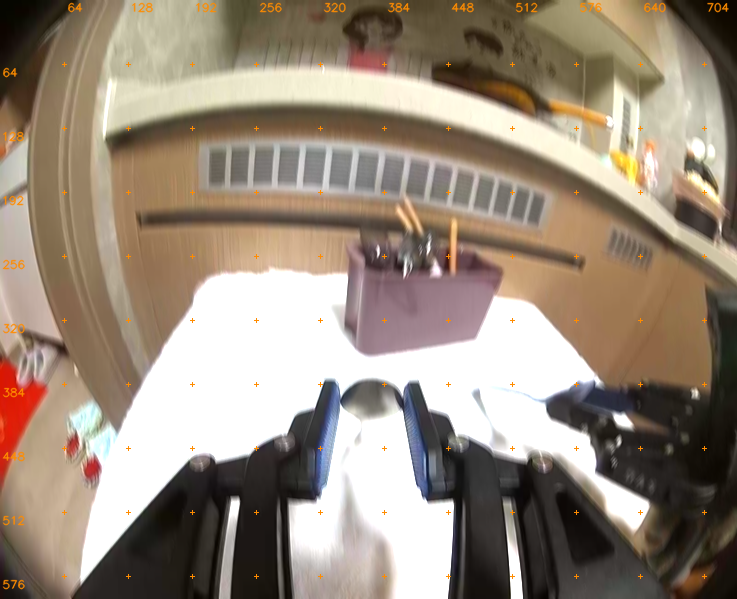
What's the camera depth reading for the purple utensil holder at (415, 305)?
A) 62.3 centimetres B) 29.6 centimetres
B
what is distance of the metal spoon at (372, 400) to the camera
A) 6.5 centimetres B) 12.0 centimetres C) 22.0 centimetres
B
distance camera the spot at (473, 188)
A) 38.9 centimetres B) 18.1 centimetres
A
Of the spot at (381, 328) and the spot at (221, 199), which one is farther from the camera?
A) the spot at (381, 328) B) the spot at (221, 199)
B
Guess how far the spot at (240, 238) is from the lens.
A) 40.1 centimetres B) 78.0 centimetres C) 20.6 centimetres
A
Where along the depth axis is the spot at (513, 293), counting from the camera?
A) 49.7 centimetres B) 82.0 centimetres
A
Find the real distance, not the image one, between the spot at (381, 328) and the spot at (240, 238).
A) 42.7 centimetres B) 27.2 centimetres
B
